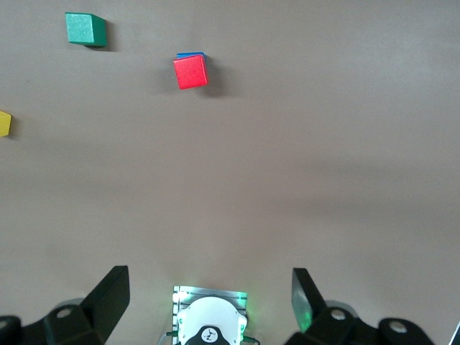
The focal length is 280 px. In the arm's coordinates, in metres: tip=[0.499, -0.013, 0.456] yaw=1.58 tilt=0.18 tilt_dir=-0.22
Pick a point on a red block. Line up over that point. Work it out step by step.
Red block: pixel (190, 68)
Spot straight below the gripper: (233, 139)
Error right in the image ≈ -0.068 m
Error up in the image ≈ 0.140 m
Image right, in the arm's axes = (cos(yaw), sin(yaw)) = (cos(1.58), sin(1.58)) = (-0.009, 1.000)
Image up, in the arm's axes = (-sin(yaw), cos(yaw)) = (-1.000, -0.009)
Move = error right · image right + error up · image up = -0.068 · (-0.009, 1.000) + 0.140 · (-1.000, -0.009) = (-0.139, -0.069) m
New position = tip + move = (0.499, -0.013) + (-0.139, -0.069) = (0.360, -0.082) m
Length of the move = √((-0.139)² + (-0.069)²) = 0.155 m
Lined up to begin with (within 0.02 m)? 0.155 ≥ 0.02, so no
